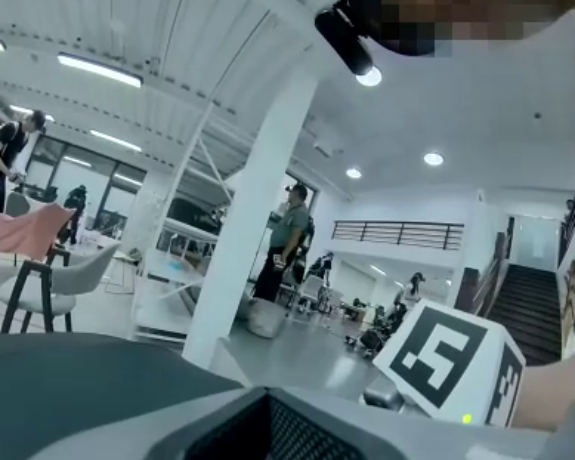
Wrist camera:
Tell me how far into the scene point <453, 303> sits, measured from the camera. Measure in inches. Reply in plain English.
The range from the camera to point <453, 303> is 73.1 in.
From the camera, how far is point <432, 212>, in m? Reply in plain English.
Along the camera's viewing axis, point <432, 212> is 6.380 m out.
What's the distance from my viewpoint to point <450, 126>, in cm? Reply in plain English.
From the lens, point <450, 126> is about 466.2 cm away.
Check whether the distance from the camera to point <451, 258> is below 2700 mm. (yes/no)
no
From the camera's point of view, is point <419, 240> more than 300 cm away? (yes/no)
yes
